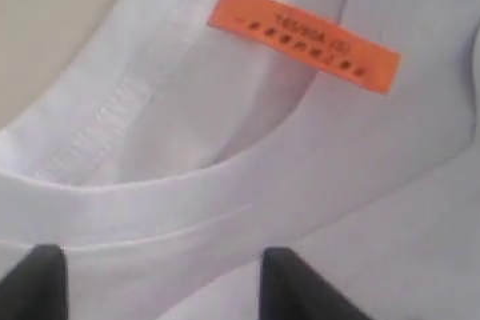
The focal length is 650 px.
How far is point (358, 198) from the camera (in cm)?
21.6
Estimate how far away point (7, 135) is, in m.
0.180
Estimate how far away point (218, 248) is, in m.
0.200
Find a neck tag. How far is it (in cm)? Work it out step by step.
Pixel: (304, 39)
Edge pixels: (217, 1), (394, 74)
Size in pixels = sqrt((394 - 217)^2 + (74 - 1)^2) = 191 px
True size: about 5.7 cm
Depth = focal length * true size / size in pixels = 650 * 5.7 / 191 = 19.4 cm
